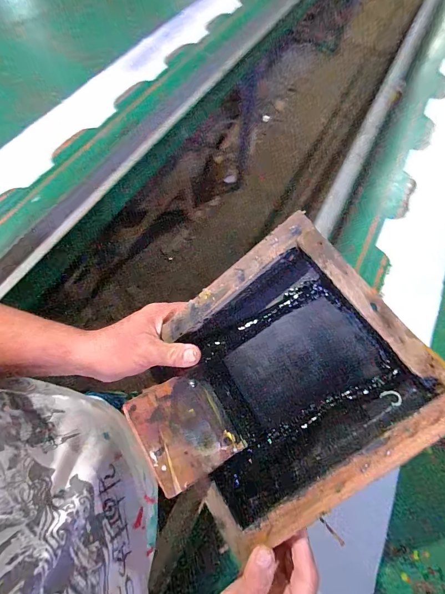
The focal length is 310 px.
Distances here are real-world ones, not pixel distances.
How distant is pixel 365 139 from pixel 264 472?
86.2cm

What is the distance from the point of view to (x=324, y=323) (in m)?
0.349

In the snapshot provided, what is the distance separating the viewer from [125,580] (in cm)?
29.8

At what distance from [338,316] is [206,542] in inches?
13.97

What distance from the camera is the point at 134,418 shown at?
1.065 feet

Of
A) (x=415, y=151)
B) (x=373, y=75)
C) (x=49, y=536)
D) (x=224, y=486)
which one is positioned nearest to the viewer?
(x=49, y=536)

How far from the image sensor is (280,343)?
363 mm

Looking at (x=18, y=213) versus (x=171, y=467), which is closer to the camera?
(x=171, y=467)

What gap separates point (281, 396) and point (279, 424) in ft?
0.097

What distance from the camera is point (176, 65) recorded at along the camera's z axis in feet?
2.922

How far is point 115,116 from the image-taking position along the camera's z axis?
822 mm

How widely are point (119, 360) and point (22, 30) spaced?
1.302m

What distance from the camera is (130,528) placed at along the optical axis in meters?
0.335

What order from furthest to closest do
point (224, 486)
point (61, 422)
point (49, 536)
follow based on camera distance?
point (61, 422), point (224, 486), point (49, 536)

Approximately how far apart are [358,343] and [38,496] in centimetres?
33.3

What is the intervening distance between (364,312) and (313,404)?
4.59 inches

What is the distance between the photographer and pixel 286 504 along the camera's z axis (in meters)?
0.294

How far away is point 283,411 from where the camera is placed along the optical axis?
1.135ft

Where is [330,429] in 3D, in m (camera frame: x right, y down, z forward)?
(0.113, 0.138, 0.327)

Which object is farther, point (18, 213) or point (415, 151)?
point (415, 151)

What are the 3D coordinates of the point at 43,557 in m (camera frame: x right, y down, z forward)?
(-0.129, 0.188, 0.227)

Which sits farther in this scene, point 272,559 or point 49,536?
point 272,559

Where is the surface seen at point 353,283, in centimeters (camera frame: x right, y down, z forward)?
(12.4, -1.2, 29.8)
